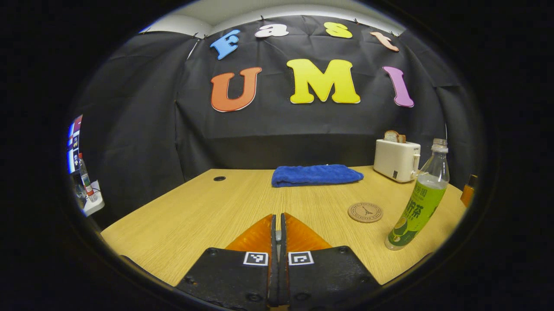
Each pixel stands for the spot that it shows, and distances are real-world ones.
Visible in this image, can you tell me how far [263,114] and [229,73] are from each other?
1.263ft

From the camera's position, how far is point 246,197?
374 millimetres

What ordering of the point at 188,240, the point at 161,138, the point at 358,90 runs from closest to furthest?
the point at 188,240 < the point at 358,90 < the point at 161,138

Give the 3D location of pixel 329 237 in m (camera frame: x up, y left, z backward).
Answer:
(-0.159, -0.090, -0.187)

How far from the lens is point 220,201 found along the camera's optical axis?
344 millimetres

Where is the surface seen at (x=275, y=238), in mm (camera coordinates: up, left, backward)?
(-77, 2, -95)

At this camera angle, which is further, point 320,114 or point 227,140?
point 227,140

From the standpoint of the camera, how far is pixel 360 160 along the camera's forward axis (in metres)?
0.566

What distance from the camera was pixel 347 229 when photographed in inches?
7.79

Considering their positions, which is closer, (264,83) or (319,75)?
(319,75)

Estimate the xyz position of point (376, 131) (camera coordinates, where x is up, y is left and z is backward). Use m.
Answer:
(0.135, -0.468, -0.510)

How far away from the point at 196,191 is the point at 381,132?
0.830 m

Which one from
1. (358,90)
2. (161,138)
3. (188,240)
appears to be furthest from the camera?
(161,138)

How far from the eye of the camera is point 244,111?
2.049 ft

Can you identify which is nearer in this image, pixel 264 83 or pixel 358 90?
pixel 358 90

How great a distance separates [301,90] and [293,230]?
632mm

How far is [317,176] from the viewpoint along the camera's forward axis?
0.440 m

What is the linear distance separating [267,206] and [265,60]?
78.2 centimetres

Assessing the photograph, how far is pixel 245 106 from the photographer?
62.2 centimetres

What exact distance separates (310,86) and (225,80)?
474 mm

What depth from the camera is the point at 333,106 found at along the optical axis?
1.778 ft

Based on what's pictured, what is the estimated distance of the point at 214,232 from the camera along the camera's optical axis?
0.680ft

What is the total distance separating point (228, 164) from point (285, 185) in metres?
0.378
